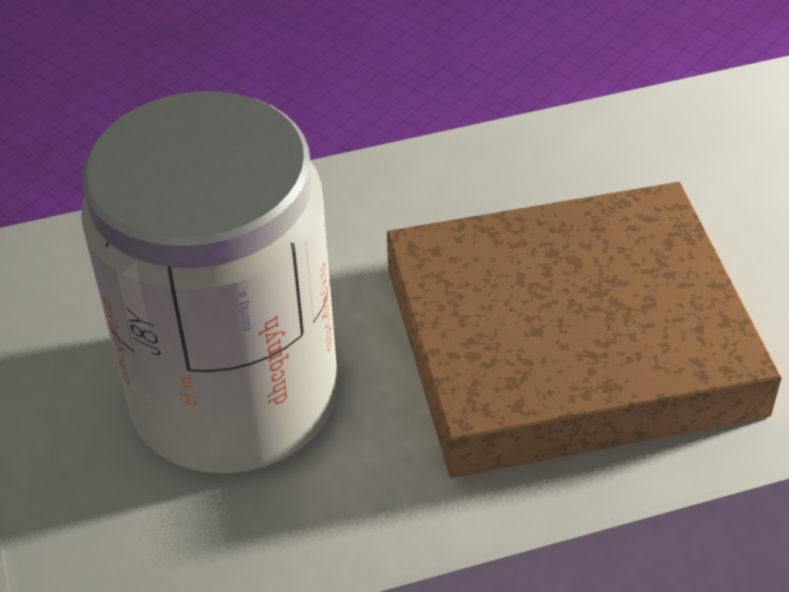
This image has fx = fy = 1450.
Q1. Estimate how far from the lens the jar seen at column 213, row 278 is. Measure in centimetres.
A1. 50.7 cm or so.

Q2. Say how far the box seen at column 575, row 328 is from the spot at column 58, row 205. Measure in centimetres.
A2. Best guess: 90.1 cm.

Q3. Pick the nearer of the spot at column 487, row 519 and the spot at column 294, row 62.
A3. That would be the spot at column 487, row 519.

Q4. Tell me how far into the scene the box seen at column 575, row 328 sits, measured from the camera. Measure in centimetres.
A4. Around 60.9 cm.

